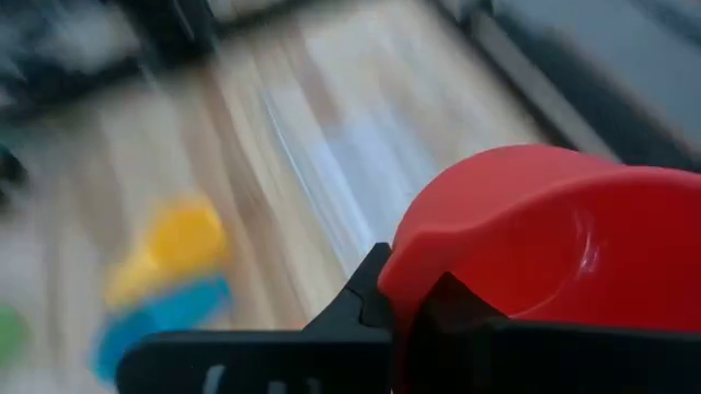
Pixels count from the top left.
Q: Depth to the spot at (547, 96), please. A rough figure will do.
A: It's 44 centimeters away.
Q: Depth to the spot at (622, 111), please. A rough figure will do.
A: It's 42 centimeters away.
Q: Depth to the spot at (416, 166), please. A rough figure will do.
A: It's 43 centimeters away.
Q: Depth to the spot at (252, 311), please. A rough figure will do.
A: It's 37 centimeters away.
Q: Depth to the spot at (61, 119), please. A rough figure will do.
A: It's 55 centimeters away.
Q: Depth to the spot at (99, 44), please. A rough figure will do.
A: It's 59 centimeters away.
